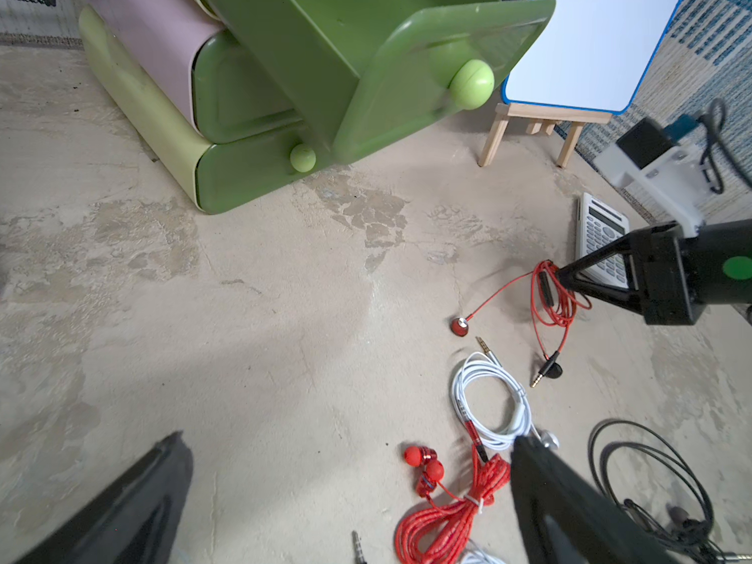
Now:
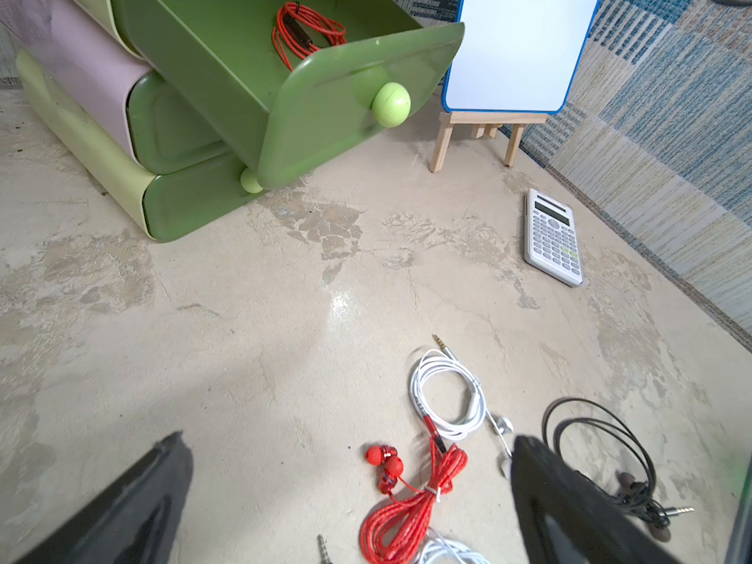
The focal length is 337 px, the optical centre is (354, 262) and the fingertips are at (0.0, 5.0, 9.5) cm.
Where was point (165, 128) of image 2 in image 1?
[226, 96]
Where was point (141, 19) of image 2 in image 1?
out of view
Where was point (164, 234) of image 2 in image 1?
[212, 206]
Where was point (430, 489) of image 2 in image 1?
[471, 499]
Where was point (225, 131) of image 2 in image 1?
[299, 99]
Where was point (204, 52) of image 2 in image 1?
[291, 6]
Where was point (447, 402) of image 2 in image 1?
[489, 409]
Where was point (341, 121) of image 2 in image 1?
[422, 97]
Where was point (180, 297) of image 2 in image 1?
[224, 271]
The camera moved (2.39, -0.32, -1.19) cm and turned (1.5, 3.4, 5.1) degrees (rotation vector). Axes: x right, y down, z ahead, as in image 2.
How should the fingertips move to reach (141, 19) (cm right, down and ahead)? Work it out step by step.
Match in image 1: out of view, so can't triangulate
Estimated depth ≈ 16.0 cm
Right of the camera ≈ -10.1 cm
Down from the camera ≈ -10.8 cm
Offset = (right, down, depth) - fingertips = (-10.1, -10.8, 16.0) - (0.0, 5.0, 9.5) = (-10.1, -15.8, 6.5) cm
Is that point where the fingertips would close? no
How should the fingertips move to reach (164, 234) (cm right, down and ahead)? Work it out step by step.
Match in image 1: (212, 206)
Lens distortion: small
With the camera's turn undone = (212, 206) rotated by (-1.5, -3.4, -5.1) degrees = (184, 228)
Parallax in x = 184 - 164 = 20 px
Pixels from centre = 184 - 354 = -170 px
Depth = (focal length × move right - pixels from centre × move ahead) / parallax = (337 × 2.39 - (-170) × (-1.19)) / 20 = (805.43 - 202.3) / 20 = 603.13 / 20 = 30.2 cm
Right of the camera ≈ -17.0 cm
Down from the camera ≈ -2.3 cm
Offset = (right, down, depth) - fingertips = (-17.0, -2.3, 30.2) - (0.0, 5.0, 9.5) = (-17.0, -7.3, 20.7) cm
Is that point where the fingertips would close? no
